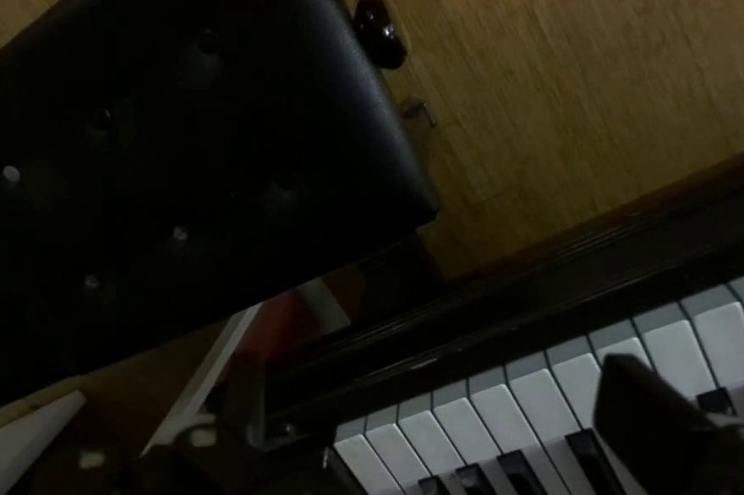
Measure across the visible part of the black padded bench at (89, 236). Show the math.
Real span ≈ 35.1 cm
Opposite edges: (9, 42), (137, 353)
Span in the image = √((137 - 9)² + (353 - 42)²) = 336 px
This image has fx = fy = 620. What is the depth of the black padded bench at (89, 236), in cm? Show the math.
Depth = focal length × real span / span in the image = 620 × 35.1 / 336 = 64.8 cm
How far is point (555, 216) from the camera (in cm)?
104.0
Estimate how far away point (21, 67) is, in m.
0.603
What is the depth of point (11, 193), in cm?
67.1
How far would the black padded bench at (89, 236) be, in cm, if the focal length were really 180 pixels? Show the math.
Depth = focal length × real span / span in the image = 180 × 35.1 / 336 = 18.8 cm
